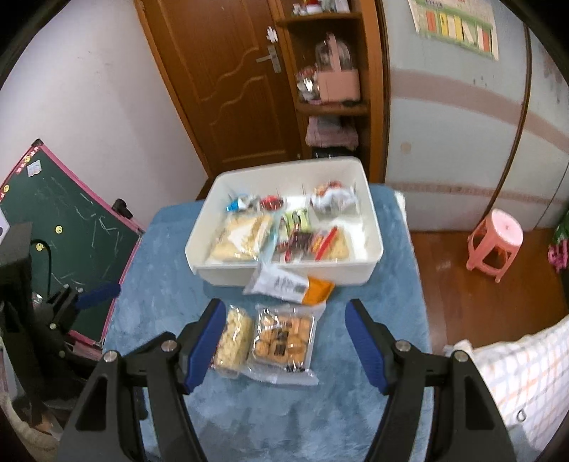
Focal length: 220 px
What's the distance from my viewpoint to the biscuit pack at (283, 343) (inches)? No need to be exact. 11 inches
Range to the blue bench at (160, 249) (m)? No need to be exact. 0.49 metres
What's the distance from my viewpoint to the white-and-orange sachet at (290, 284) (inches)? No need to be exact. 12 inches
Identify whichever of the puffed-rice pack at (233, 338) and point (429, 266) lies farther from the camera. point (429, 266)
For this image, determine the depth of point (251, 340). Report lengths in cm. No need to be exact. 29 centimetres
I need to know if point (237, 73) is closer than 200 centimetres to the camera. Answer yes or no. yes
